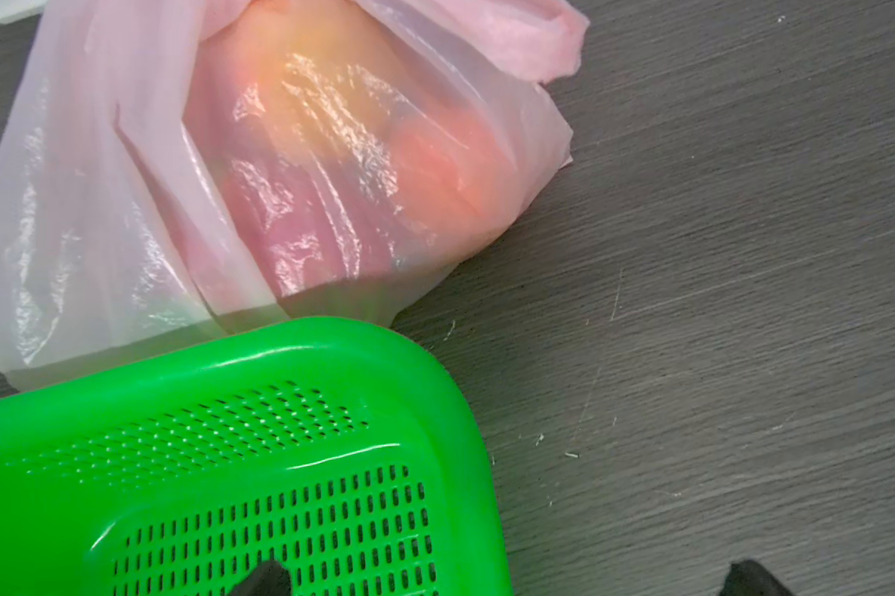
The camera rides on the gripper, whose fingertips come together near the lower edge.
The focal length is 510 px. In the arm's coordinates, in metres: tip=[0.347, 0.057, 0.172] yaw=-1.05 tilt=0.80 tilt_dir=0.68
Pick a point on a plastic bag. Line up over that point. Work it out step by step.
Plastic bag: pixel (288, 125)
Where the gripper would land: (578, 516)
Gap right in the picture ≈ -0.101 m
Gap up in the picture ≈ 0.137 m
Picture right, in the arm's axes = (cos(yaw), sin(yaw)) = (cos(-1.05), sin(-1.05)) = (0.498, -0.867)
Picture up, in the arm's axes = (-sin(yaw), cos(yaw)) = (0.867, 0.498)
Move = gap right × picture right + gap up × picture up = -0.101 × (0.498, -0.867) + 0.137 × (0.867, 0.498) = (0.068, 0.156) m
New position = tip + move = (0.347, 0.057) + (0.068, 0.156) = (0.415, 0.213) m
Length of the move = √(0.068² + 0.156²) = 0.170 m
Lined up before the move (within 0.02 m)? 0.170 ≥ 0.02, so no
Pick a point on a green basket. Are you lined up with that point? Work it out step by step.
Green basket: pixel (31, 541)
Where the gripper would land: (578, 516)
Gap right in the picture ≈ -0.252 m
Gap up in the picture ≈ -0.011 m
Picture right, in the arm's axes = (cos(yaw), sin(yaw)) = (cos(-1.05), sin(-1.05)) = (0.498, -0.867)
Picture up, in the arm's axes = (-sin(yaw), cos(yaw)) = (0.867, 0.498)
Move = gap right × picture right + gap up × picture up = -0.252 × (0.498, -0.867) + (-0.011) × (0.867, 0.498) = (-0.135, 0.213) m
New position = tip + move = (0.347, 0.057) + (-0.135, 0.213) = (0.212, 0.270) m
Length of the move = √((-0.135)² + 0.213²) = 0.252 m
Lined up (within 0.02 m)? 0.252 ≥ 0.02, so no
